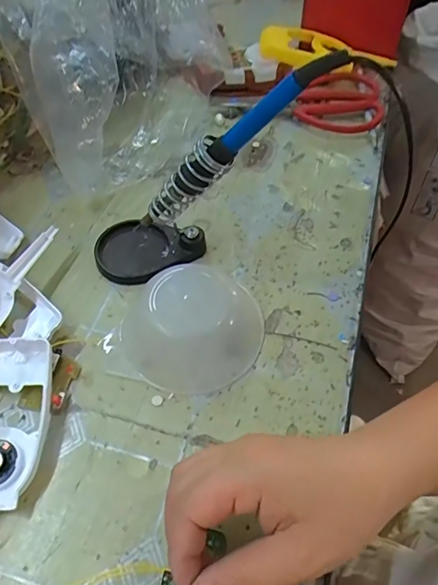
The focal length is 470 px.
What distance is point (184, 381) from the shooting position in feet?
1.104

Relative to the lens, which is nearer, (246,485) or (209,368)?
(246,485)

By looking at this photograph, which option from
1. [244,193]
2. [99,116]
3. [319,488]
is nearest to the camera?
[319,488]

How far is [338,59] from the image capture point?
0.552 metres

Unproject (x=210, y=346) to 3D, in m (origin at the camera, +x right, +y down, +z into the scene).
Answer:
(-0.006, 0.039, 0.345)

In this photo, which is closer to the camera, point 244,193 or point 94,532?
point 94,532

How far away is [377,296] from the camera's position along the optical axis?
1001 mm

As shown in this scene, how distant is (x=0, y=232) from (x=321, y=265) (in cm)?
28.6

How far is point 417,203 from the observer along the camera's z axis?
2.718 feet

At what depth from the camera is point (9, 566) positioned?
0.273m

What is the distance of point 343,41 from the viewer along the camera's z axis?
55.6 cm

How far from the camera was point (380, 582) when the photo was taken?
1.066 feet

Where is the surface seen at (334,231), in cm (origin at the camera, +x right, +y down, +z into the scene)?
(10.4, -5.5, 42.2)

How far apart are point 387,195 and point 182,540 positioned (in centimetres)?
52.1

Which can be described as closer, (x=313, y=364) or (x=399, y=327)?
(x=313, y=364)

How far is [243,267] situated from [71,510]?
223 mm

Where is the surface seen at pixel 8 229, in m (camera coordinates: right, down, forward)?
(-0.188, -0.056, 0.419)

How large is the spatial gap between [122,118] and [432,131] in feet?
1.750

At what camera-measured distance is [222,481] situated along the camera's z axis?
0.707ft

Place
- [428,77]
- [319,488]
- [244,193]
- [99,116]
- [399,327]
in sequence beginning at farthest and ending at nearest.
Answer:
[399,327]
[428,77]
[244,193]
[99,116]
[319,488]

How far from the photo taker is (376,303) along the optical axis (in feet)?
3.338

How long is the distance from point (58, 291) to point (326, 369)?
0.754 ft

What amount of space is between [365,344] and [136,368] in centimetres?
85.9
